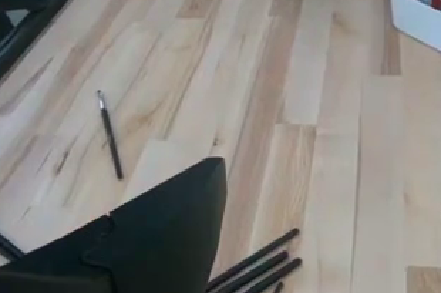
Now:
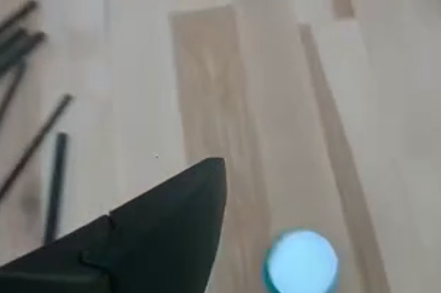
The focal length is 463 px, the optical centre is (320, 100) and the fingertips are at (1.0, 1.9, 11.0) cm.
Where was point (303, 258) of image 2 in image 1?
out of view
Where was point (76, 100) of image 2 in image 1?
out of view
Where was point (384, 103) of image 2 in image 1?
out of view
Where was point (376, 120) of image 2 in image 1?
out of view
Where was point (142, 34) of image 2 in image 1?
[382, 282]
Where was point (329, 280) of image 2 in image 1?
out of view
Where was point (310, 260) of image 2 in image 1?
out of view
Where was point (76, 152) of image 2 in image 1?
out of view
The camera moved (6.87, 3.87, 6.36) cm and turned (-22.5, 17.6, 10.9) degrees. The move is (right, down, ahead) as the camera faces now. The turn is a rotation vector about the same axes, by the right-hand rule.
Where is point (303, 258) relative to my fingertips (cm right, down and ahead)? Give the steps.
In image 1: out of view, so can't triangulate
Estimated depth: about 18.4 cm
Right of the camera = (x - centre x) * depth / focal length = (303 - 320) * 18.4 / 463 = -0.7 cm
Down from the camera = (y - centre y) * depth / focal length = (258 - 100) * 18.4 / 463 = 6.3 cm
From the fingertips = (right, down, depth) - fingertips = (-0.7, 6.3, 18.4) - (1.0, 1.9, 11.0) = (-1.7, 4.4, 7.4) cm
Between the fingers? no
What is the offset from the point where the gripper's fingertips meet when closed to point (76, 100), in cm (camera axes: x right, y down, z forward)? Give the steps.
In image 1: out of view, so can't triangulate
Estimated depth: about 30.3 cm
Right of the camera = (x - centre x) * depth / focal length = (76 - 320) * 30.3 / 463 = -16.0 cm
Down from the camera = (y - centre y) * depth / focal length = (100 - 100) * 30.3 / 463 = 0.0 cm
From the fingertips = (right, down, depth) - fingertips = (-16.0, 0.0, 30.3) - (1.0, 1.9, 11.0) = (-17.0, -1.9, 19.3) cm
Between the fingers? no
